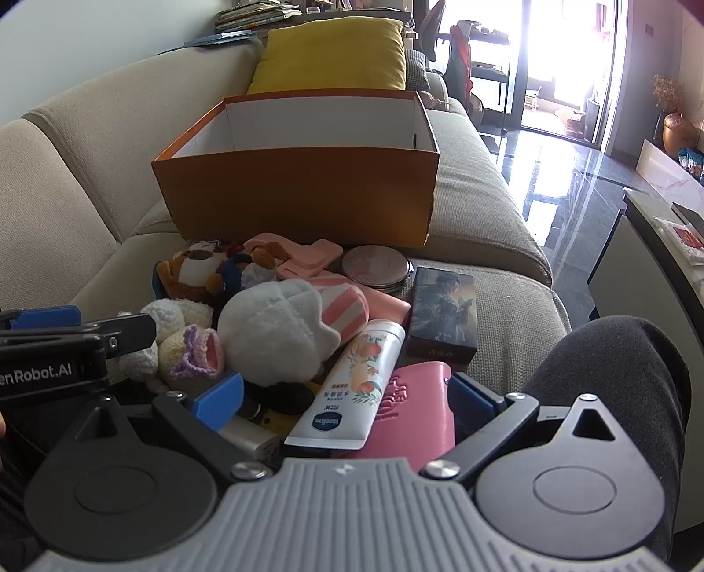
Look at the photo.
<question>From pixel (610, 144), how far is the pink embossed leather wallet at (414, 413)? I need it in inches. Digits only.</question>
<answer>111.6</answer>
